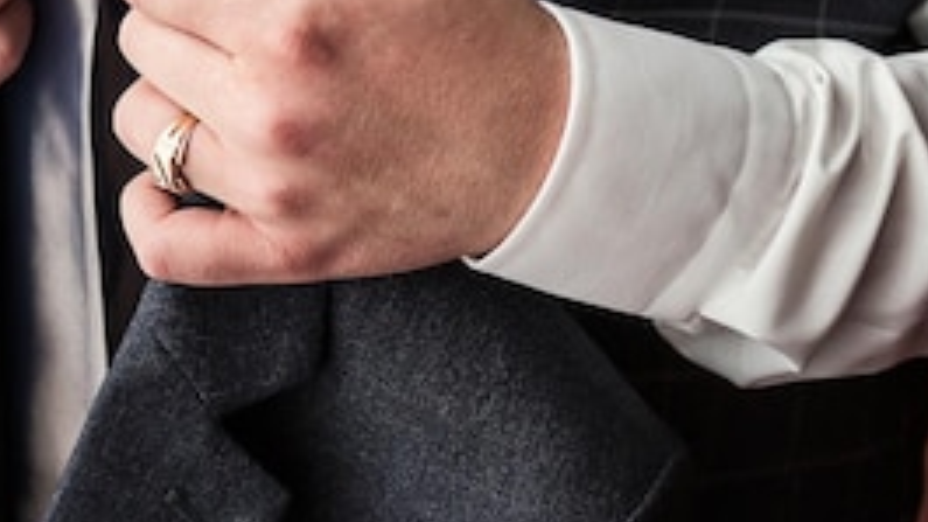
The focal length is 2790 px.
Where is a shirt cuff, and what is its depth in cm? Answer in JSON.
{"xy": [653, 173], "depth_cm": 69.8}
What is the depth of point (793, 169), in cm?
71.6
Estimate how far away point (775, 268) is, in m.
0.711
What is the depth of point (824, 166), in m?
0.715
